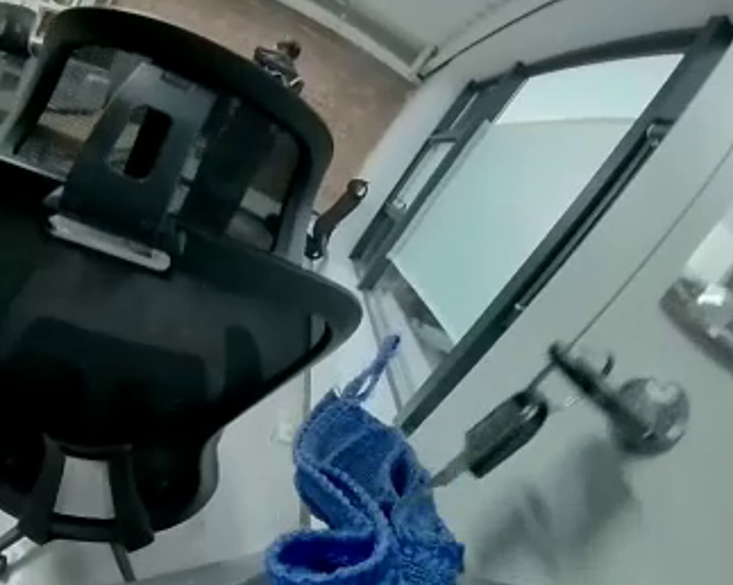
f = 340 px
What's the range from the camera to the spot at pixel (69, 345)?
~0.28 metres

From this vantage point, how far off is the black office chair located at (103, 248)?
~0.22 metres

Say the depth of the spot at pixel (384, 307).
~2.66 metres

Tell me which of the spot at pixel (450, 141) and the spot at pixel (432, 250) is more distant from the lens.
The spot at pixel (450, 141)

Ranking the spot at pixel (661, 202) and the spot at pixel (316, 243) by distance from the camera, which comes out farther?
The spot at pixel (316, 243)

